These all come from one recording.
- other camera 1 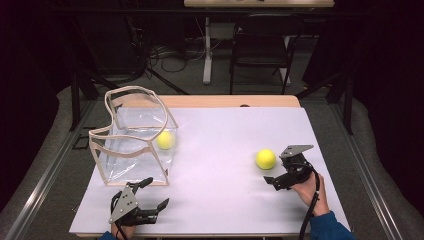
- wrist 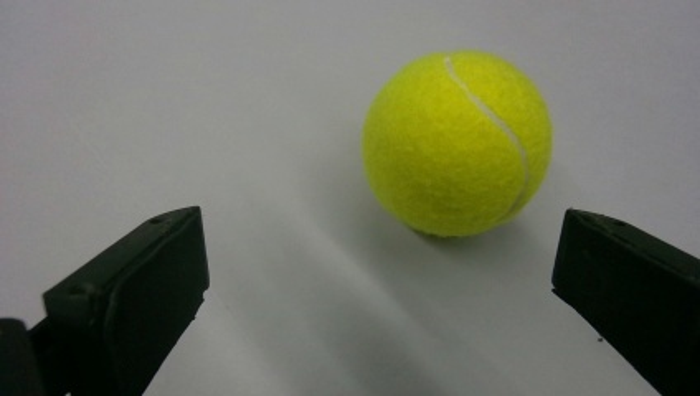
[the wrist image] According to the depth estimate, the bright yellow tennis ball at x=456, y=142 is 10 centimetres from the camera.
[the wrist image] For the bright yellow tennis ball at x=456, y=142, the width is 6 centimetres.
